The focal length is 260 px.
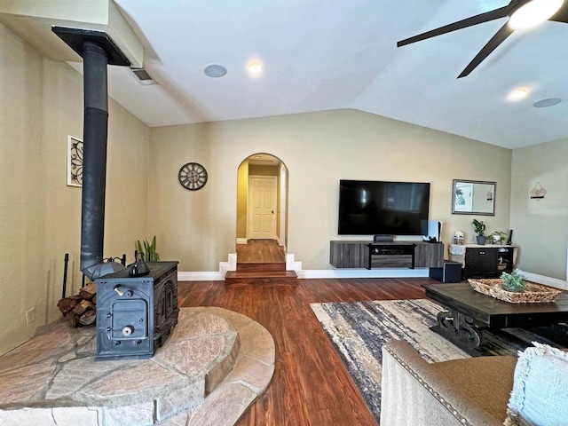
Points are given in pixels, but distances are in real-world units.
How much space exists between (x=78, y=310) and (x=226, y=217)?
2.61 meters

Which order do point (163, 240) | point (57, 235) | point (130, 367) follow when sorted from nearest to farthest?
point (130, 367) < point (57, 235) < point (163, 240)

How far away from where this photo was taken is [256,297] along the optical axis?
3791 mm

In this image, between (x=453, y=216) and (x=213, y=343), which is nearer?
(x=213, y=343)

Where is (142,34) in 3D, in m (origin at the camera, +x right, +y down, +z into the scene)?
(-1.26, -1.60, 2.32)

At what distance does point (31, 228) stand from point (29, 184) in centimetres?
38

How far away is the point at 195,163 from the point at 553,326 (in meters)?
5.11

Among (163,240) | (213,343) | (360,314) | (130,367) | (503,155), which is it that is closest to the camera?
(130,367)

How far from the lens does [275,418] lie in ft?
5.33

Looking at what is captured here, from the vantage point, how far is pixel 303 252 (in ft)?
16.0

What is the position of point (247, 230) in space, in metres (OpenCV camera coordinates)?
(-1.14, 0.54, 8.05)

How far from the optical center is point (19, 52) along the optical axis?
2.11 metres

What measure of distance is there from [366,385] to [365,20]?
3175 millimetres

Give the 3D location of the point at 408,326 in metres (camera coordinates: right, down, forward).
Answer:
(1.40, 1.27, 2.92)

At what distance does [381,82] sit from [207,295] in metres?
4.07

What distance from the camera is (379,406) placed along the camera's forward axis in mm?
1728

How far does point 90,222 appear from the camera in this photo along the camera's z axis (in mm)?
1978

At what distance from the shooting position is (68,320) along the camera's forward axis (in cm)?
239

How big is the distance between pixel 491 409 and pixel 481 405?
0.12ft

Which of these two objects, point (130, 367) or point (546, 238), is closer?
point (130, 367)

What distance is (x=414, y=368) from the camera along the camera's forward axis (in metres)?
1.04

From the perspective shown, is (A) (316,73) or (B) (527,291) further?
(A) (316,73)

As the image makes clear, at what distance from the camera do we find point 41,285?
236cm
